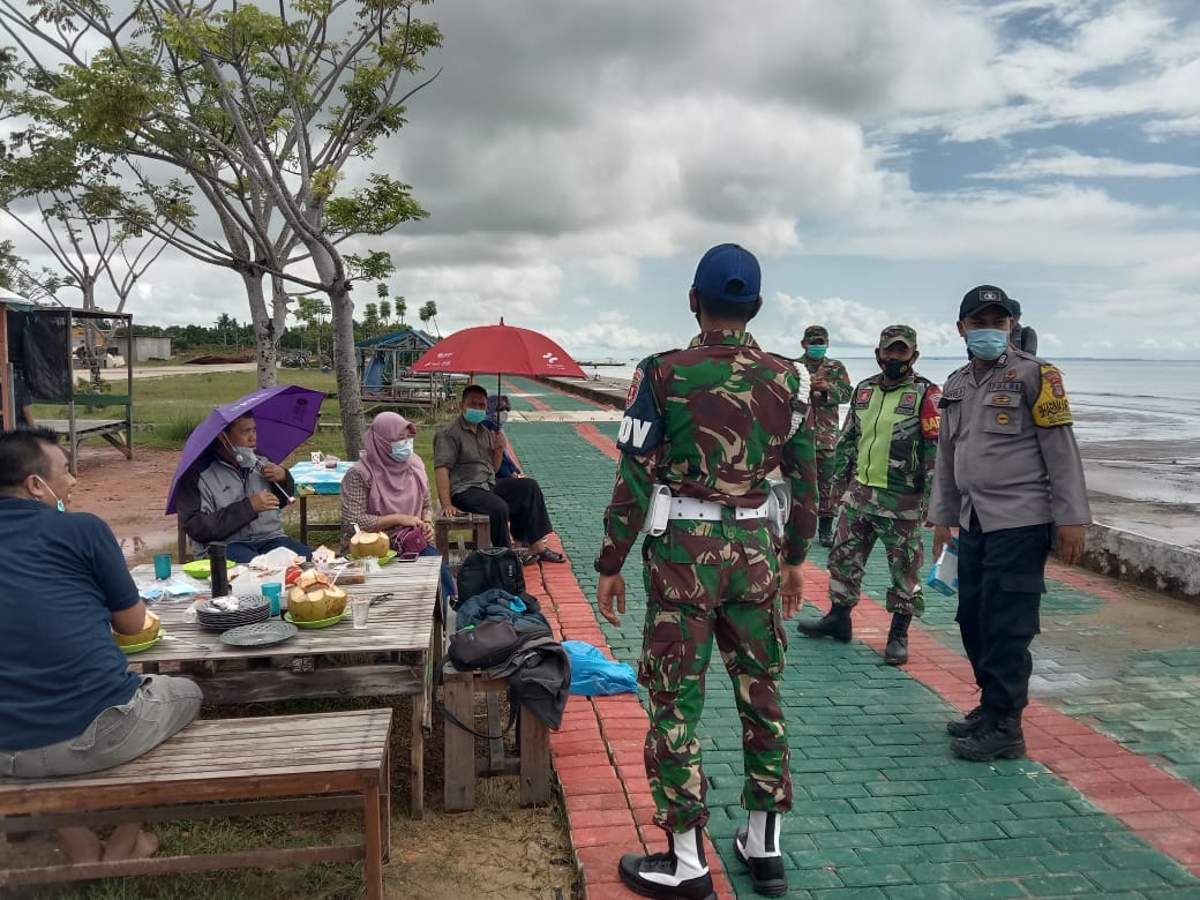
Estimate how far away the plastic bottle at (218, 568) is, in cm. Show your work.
Edge pixels: (216, 544), (221, 597)
Actual size ≈ 22.1 cm
Size in pixels = √((221 - 216)² + (597 - 544)²) = 53 px
Focal length ≈ 800 px
Distance from the camera = focal length · actual size / size in pixels = 800 · 22.1 / 53 = 333.6 cm
